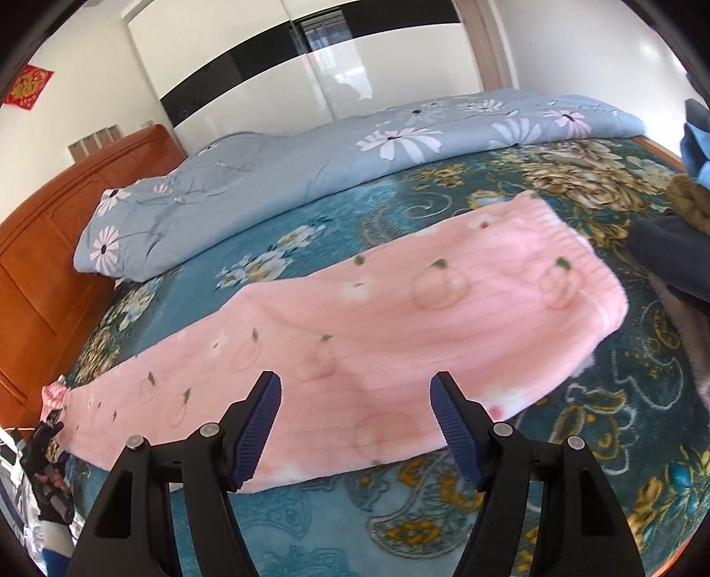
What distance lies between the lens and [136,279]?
65.4 centimetres

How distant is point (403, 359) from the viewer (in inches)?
6.87

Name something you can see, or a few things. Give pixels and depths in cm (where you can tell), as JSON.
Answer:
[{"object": "floral bed blanket", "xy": [598, 422]}, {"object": "long pink fleece garment", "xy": [399, 319], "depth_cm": 19.5}, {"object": "grey-blue flowered quilt", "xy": [310, 164], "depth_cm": 58.1}]

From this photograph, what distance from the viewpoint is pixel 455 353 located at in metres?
0.165

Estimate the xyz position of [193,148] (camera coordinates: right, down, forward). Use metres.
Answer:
(-1.136, -1.112, 1.455)

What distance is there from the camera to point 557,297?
0.493ft

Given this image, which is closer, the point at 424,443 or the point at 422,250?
the point at 424,443

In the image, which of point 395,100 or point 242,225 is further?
point 395,100

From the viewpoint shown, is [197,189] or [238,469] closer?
[238,469]

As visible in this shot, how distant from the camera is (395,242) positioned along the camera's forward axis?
0.271 metres

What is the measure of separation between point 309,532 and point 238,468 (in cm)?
13.9

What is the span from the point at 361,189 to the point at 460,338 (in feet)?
1.399

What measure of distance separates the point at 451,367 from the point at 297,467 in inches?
4.88

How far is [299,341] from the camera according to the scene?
0.217m

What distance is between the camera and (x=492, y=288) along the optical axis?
173 mm

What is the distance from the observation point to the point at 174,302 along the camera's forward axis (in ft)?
1.598

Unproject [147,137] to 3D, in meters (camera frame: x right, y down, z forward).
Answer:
(-1.190, -0.971, 1.007)

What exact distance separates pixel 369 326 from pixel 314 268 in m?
0.195
